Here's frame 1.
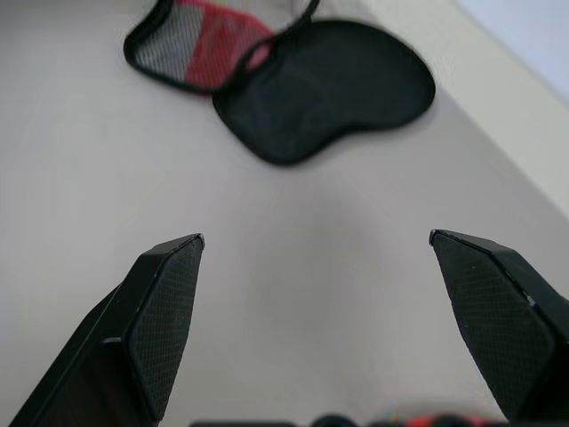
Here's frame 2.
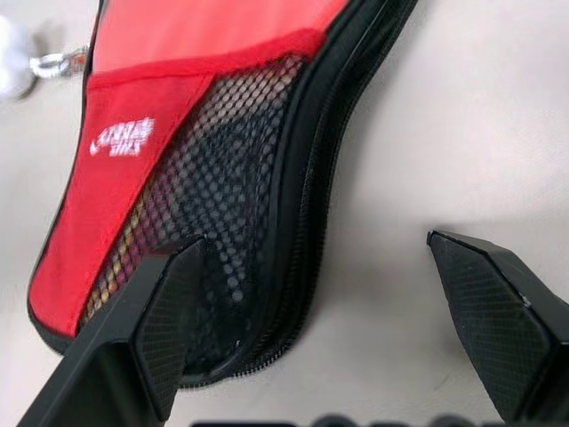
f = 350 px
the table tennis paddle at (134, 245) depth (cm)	12
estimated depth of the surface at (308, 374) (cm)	11
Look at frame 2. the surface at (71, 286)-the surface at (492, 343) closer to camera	surface at (492, 343)
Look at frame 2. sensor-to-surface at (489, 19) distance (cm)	11
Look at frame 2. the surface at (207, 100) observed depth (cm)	13
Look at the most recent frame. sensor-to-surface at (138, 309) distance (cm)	6
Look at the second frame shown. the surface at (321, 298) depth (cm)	11
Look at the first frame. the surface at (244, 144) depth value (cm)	31
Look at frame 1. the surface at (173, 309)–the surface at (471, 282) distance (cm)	7
